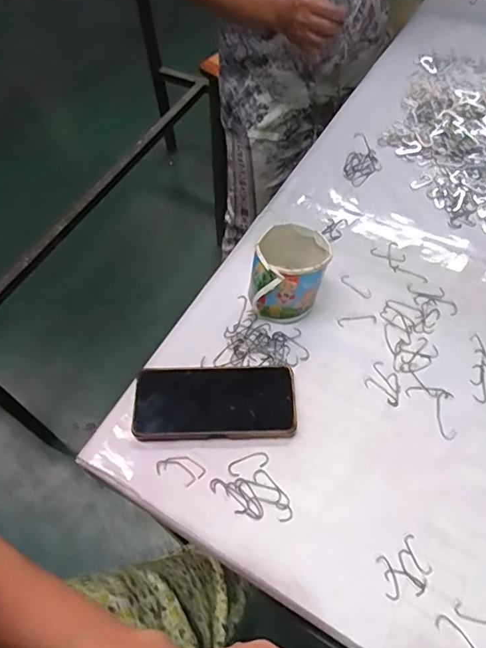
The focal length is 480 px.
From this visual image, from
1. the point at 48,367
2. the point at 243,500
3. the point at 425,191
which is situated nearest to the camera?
the point at 243,500

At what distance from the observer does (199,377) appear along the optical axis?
52.3 cm

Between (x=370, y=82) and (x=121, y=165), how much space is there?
882mm

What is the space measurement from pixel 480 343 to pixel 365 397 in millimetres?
150

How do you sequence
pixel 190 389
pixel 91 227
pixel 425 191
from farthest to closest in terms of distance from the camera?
1. pixel 91 227
2. pixel 425 191
3. pixel 190 389

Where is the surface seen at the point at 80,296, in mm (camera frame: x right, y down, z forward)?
(-547, -92, 1608)

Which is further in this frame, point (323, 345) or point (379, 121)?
point (379, 121)

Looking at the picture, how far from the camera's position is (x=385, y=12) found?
0.95 m

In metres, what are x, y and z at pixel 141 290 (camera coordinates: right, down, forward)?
(-0.404, -0.134, 1.918)

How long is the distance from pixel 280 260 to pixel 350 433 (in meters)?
0.20

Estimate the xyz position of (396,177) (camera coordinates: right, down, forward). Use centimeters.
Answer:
(21.9, -20.8, 69.7)

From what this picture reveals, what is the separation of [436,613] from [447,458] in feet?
0.46

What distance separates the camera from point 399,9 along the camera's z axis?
114.1cm

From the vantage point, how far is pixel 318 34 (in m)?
0.80

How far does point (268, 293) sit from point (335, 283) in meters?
0.10

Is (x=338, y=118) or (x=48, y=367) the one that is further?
(x=48, y=367)

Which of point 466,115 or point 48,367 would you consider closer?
point 466,115

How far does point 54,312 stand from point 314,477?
1.32 meters

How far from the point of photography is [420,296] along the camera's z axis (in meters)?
0.58

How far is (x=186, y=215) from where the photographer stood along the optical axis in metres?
1.95

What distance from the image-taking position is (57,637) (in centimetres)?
28.2

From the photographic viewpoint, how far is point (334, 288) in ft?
1.93

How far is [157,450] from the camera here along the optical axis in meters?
0.49
